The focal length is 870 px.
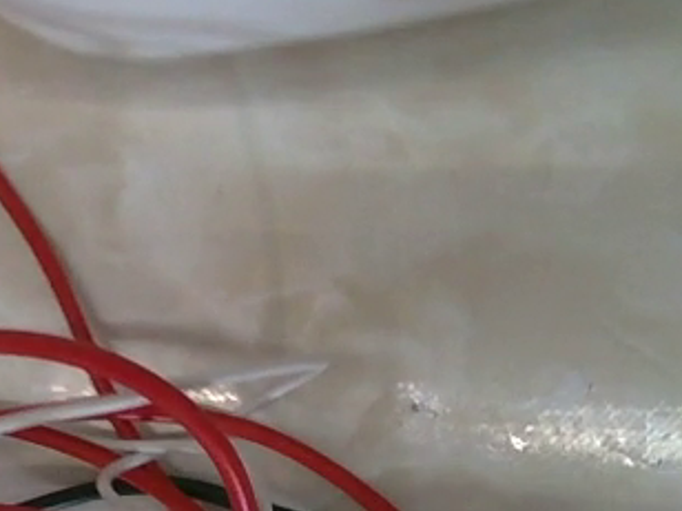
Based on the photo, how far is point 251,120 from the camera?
15.2 cm

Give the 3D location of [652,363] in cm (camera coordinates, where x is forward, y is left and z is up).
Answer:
(15.0, -5.0, -1.8)

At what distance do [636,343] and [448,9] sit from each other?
0.204ft

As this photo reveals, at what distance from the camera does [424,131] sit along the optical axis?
6.04 inches

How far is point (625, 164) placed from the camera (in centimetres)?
15.4

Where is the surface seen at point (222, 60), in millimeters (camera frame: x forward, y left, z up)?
(153, 21, 34)

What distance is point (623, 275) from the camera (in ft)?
0.498

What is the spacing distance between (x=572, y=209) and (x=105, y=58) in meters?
0.084

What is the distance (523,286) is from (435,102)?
0.034m

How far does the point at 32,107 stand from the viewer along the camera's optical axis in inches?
5.94

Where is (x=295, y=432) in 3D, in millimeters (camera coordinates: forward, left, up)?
(146, 8, -30)

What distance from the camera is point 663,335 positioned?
0.496 ft

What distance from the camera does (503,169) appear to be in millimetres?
153

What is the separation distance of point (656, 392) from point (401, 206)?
0.051m

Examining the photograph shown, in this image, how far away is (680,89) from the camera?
0.156 meters

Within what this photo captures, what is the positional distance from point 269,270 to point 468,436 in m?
0.043

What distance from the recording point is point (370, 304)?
0.491 feet
